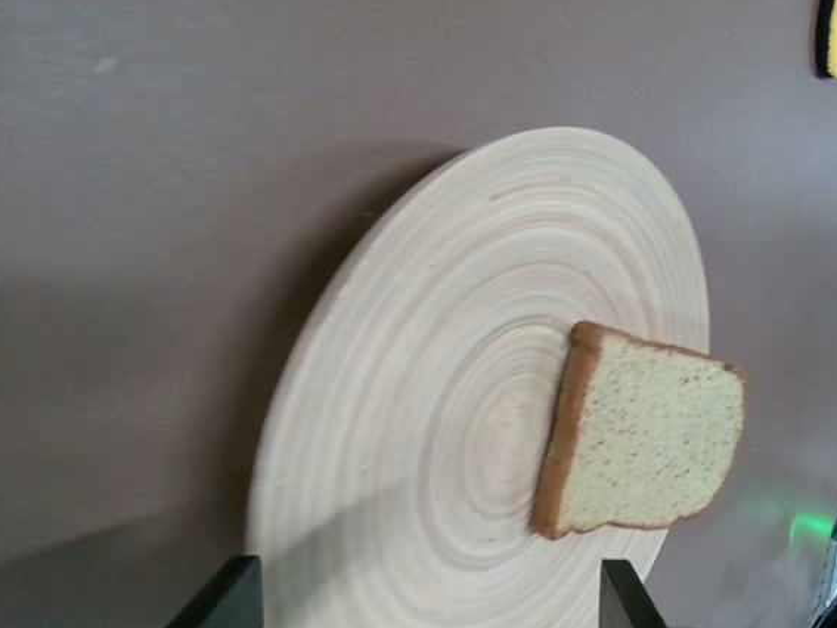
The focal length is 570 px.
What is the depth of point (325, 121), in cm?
19.5
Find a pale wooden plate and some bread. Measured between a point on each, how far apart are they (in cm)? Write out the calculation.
Pale wooden plate: at (414, 590), depth ~ 25.2 cm
Bread: at (650, 413), depth ~ 31.9 cm
Offset across the image ~ 14.4 cm
Depth offset = 31.9 - 25.2 = 6.7 cm
Straight-line distance = sqrt(offset across the image**2 + depth offset**2) = sqrt(14.4**2 + 6.7**2) = 15.9 cm
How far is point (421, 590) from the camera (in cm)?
25.5
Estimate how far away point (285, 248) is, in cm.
19.5
